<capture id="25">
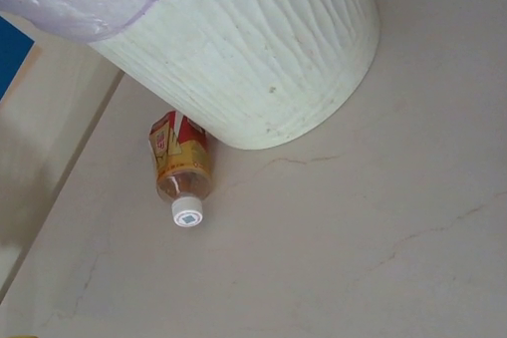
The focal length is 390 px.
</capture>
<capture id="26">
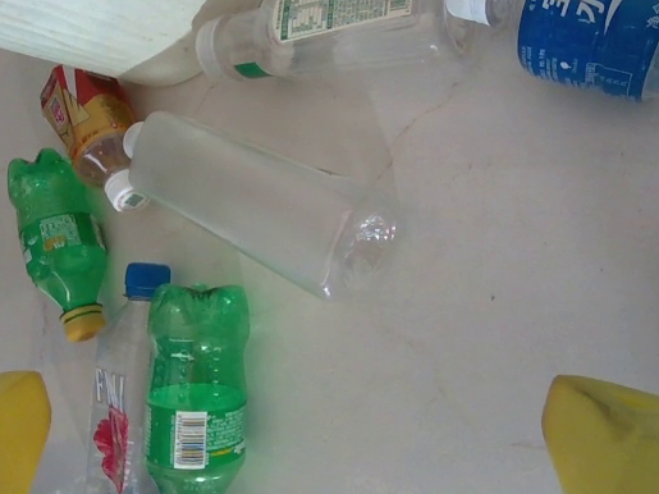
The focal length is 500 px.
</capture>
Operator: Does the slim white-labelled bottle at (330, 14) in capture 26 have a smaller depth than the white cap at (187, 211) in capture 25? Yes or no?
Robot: Yes
